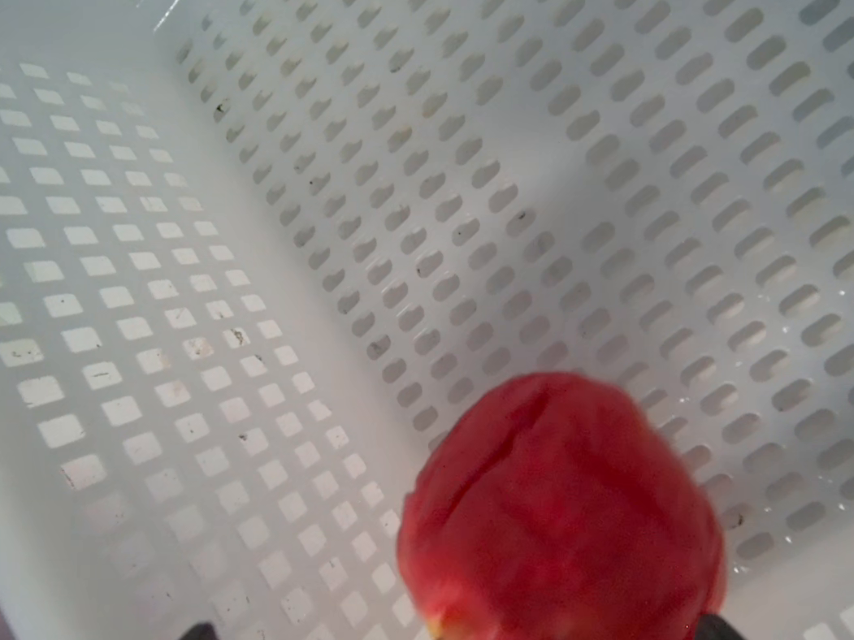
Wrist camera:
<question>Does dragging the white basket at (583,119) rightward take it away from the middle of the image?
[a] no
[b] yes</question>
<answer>[b]</answer>
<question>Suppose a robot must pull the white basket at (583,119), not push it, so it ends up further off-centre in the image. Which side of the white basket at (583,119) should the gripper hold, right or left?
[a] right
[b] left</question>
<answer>[a]</answer>
